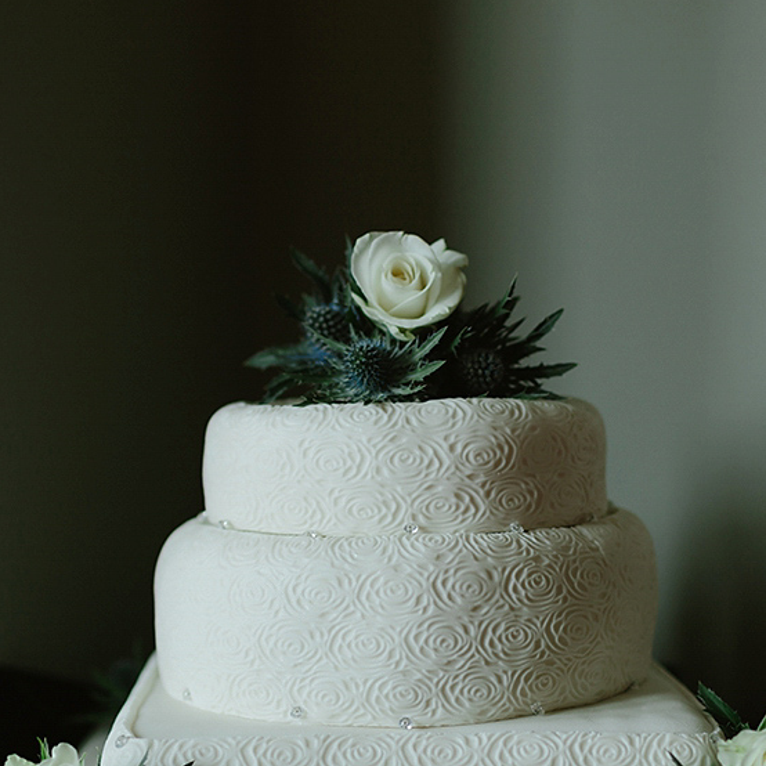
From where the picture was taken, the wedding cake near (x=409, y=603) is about 0.561 meters away.
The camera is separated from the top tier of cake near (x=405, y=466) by 0.571 meters.
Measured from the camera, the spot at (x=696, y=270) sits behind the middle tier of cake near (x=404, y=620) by 0.251 meters.
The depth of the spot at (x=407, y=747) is 0.560 meters.
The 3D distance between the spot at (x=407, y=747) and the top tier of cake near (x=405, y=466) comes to 0.114 meters.
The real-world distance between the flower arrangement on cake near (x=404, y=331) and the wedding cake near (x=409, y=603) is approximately 0.120 meters.
